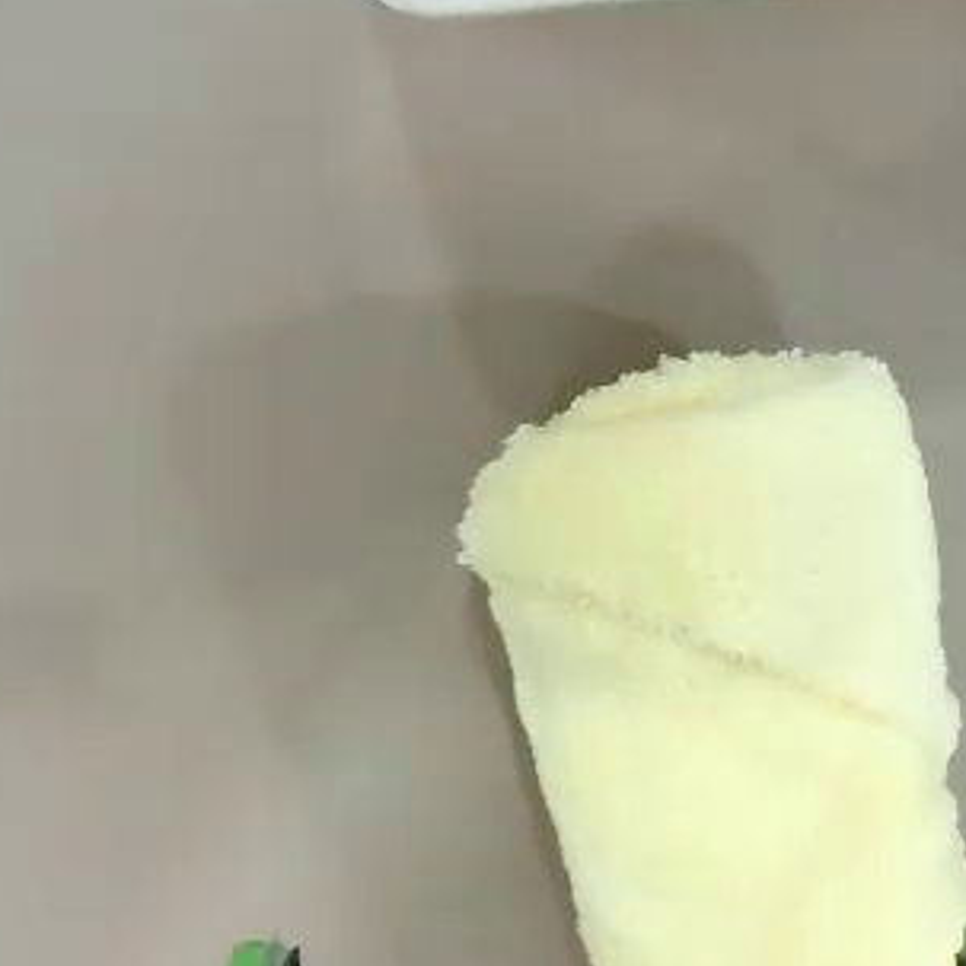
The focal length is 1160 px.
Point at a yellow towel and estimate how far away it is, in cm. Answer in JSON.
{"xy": [728, 782], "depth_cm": 18.6}
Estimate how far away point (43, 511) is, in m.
0.197
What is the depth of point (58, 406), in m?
0.194
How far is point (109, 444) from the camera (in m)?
0.199
